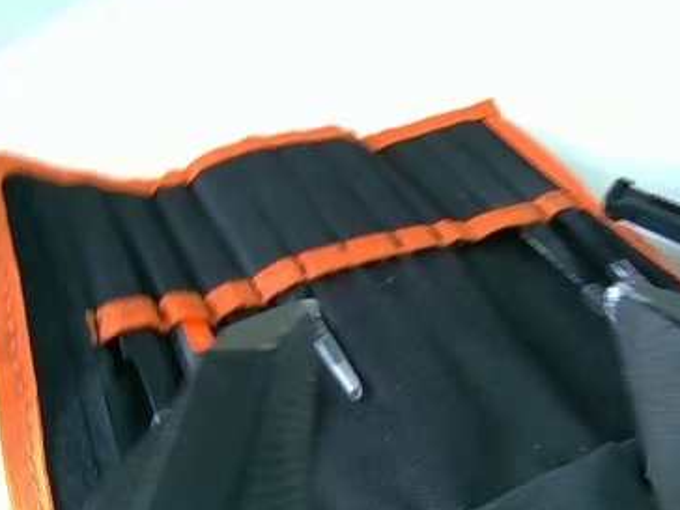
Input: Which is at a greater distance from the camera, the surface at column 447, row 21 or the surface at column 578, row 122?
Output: The surface at column 447, row 21.
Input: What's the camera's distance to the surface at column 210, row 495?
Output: Roughly 2.4 in.
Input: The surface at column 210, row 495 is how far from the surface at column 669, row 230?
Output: Roughly 8.2 in.
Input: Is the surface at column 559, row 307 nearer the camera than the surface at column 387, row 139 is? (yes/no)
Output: Yes.
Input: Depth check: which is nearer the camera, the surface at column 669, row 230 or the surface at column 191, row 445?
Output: The surface at column 191, row 445.
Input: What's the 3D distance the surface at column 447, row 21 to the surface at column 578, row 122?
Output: Roughly 4.2 in.
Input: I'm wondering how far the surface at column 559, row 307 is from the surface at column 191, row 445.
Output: Roughly 7.0 in.
